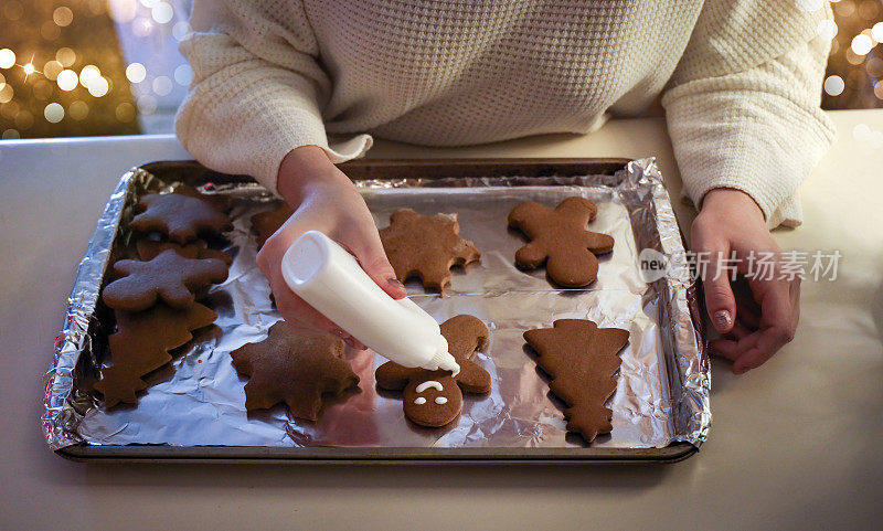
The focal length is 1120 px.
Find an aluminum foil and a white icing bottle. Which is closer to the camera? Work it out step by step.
Aluminum foil: at (479, 291), depth: about 82.9 cm
White icing bottle: at (363, 304), depth: about 67.0 cm
Depths: 67.0 < 82.9
Closer to the camera: white icing bottle
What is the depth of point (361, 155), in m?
0.913
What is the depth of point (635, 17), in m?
0.811
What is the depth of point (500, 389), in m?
0.760
